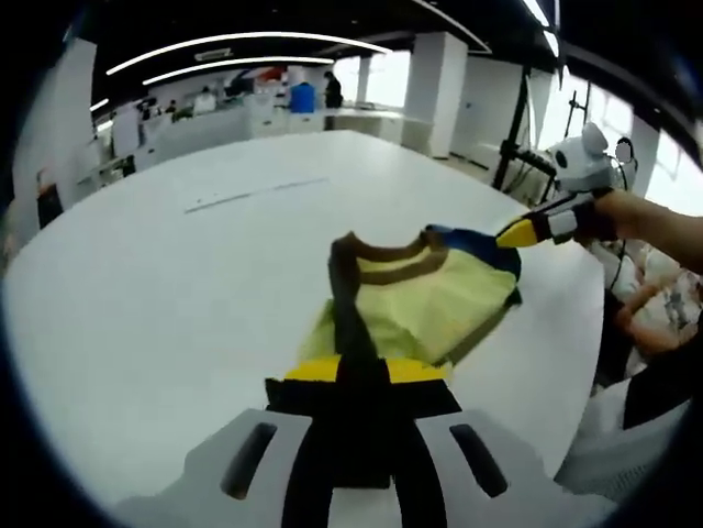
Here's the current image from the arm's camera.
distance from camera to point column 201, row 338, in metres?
About 0.164m.
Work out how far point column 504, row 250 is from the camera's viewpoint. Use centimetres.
24.3cm from the camera.
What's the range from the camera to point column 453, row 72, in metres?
Point column 453, row 72 sits about 2.968m away.
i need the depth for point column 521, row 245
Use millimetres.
That's 211mm.
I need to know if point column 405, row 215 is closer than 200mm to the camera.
No
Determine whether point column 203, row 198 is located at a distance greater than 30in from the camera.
No
